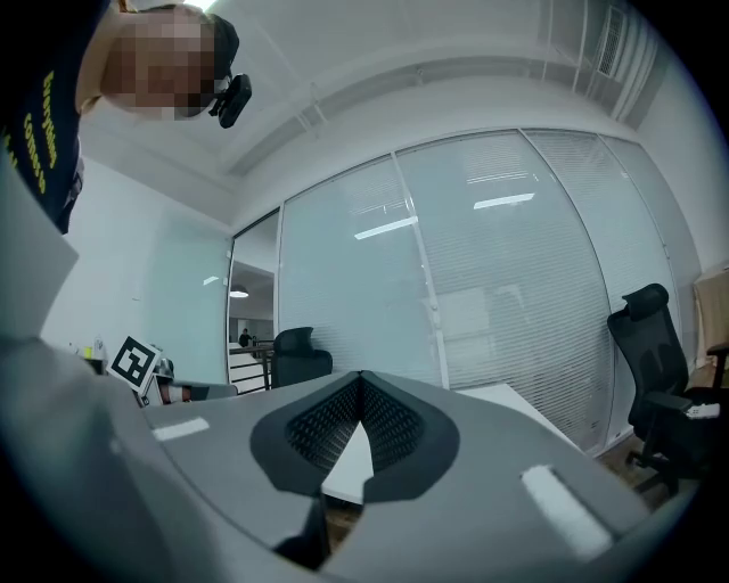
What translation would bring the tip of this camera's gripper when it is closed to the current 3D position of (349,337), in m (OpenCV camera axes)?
(-0.079, 0.245, 0.896)

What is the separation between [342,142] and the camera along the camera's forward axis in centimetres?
141.4

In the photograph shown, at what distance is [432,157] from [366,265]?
93.6 centimetres

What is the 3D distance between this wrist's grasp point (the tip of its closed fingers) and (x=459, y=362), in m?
0.862

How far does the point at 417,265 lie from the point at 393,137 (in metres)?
1.222

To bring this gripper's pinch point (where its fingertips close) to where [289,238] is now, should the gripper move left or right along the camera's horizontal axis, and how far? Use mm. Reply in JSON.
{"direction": "left", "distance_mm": 618}

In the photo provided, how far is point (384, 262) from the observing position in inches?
39.48

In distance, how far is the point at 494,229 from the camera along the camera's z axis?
787mm

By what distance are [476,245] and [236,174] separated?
10.907 ft

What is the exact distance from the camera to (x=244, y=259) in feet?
6.693

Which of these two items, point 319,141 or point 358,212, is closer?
point 358,212

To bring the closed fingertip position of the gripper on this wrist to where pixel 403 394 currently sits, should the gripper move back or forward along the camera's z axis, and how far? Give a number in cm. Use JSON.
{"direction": "back", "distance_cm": 2.8}

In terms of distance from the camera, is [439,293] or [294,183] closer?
[439,293]

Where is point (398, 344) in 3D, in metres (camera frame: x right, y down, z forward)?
(0.186, 0.304, 0.887)

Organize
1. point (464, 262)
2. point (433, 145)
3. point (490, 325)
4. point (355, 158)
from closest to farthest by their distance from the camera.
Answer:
point (490, 325) < point (464, 262) < point (433, 145) < point (355, 158)

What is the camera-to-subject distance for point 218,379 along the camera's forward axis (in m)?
1.348

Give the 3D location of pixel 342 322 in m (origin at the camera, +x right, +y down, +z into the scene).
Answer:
(-0.130, 0.214, 1.036)

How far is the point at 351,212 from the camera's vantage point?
1170 millimetres

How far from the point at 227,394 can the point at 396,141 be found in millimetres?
1775

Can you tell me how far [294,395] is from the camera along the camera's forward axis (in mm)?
76

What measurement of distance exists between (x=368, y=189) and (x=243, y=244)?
70.27 inches

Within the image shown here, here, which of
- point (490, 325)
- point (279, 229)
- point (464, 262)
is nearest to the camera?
point (490, 325)

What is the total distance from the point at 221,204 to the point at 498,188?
3.135 meters

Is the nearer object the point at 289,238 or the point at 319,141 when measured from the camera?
the point at 289,238

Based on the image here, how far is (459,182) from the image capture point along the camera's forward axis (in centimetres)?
90.8

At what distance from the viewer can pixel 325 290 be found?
1.126 metres

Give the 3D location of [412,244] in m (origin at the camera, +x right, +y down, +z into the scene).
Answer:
(0.287, -0.254, 0.957)
